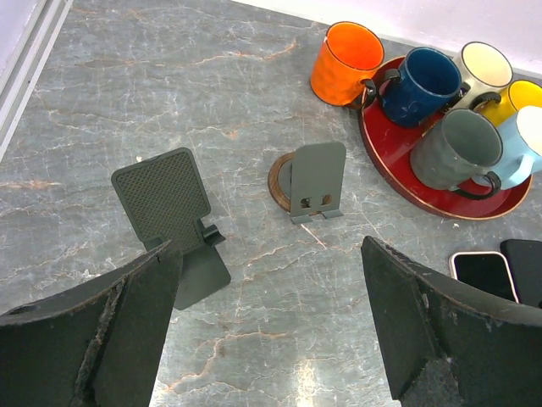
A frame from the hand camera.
Q1. For this image, determine the depth of the phone at (481, 273).
A1. 17.7 in.

Q2. Give me the depth of the point at (409, 23).
A2. 24.0 in.

Q3. Estimate the distance that separates the point at (302, 75) and the phone at (481, 273).
A3. 15.4 in.

Q4. Check if the point at (500, 65) is closer to camera than the point at (423, 381).
A4. Nope.

Q5. the depth at the point at (302, 75)?
A5. 20.8 in.

Q6. What distance separates the point at (416, 154) from the camera?
A6. 19.0 in.

Q7. What's the range from the camera to the point at (217, 97)?
A7. 18.8 in.

Q8. How far is the point at (514, 281) from the point at (500, 65)?
A8. 12.8 in.

